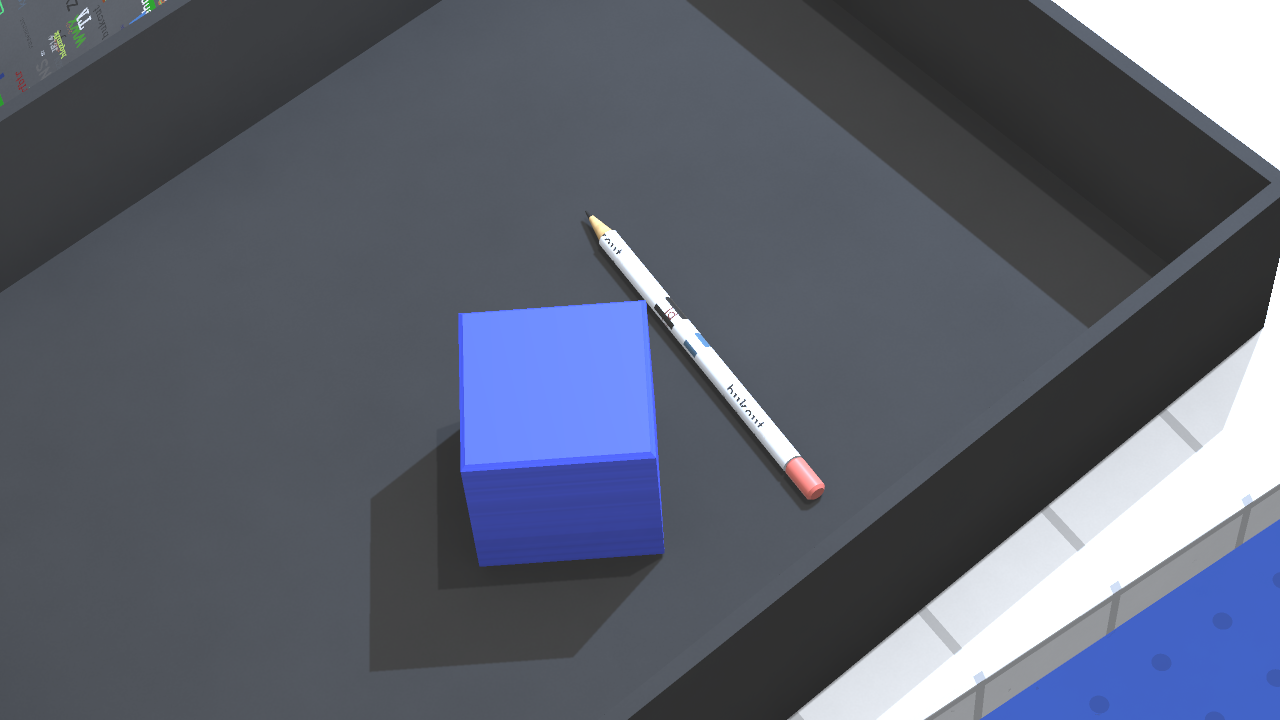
If I'm looking through this camera, how far away is the spot at (x=1059, y=493) (cm)? Tell me briefly.
Answer:
85 cm from the camera.
If I'm looking through this camera, how far away is the pen near (x=709, y=361) (cm)? Tell me briefly.
Answer:
88 cm from the camera.
If I'm looking through this camera, how far away is the cube near (x=559, y=433) (cm)? Tell me briefly.
Answer:
81 cm from the camera.
If I'm looking through this camera, how far away is the spot at (x=953, y=325) (cm)? Tell me briefly.
Answer:
89 cm from the camera.
If I'm looking through this camera, how far away is the spot at (x=667, y=447) (cm)? Tell me briefly.
Answer:
87 cm from the camera.
If I'm looking through this camera, how far away is the spot at (x=370, y=15) (cm)? Tell me briefly.
Answer:
96 cm from the camera.
Which is at a greater distance from the camera, the spot at (x=629, y=3) or the spot at (x=1132, y=624)? Tell me briefly.
Answer:
The spot at (x=1132, y=624) is the farther one.
For this image, determine the depth of the spot at (x=938, y=705). Report lengths in cm. Tell me briefly.
Answer:
82 cm.
